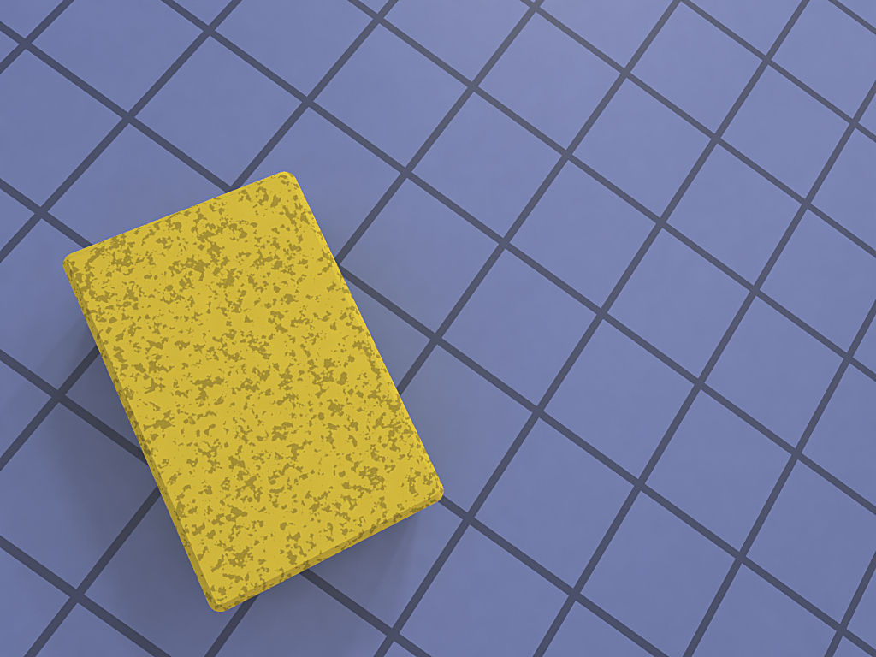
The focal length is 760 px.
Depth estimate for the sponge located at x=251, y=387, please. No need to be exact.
Roughly 200 mm.
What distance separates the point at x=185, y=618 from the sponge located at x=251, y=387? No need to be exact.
Roughly 76 mm.
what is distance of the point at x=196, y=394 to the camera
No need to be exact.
Roughly 197 mm.
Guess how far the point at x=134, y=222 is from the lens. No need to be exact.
Roughly 241 mm.
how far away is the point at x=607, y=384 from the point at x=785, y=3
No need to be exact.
Roughly 171 mm.
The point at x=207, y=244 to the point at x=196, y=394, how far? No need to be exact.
Roughly 41 mm.
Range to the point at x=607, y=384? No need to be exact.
Roughly 255 mm.
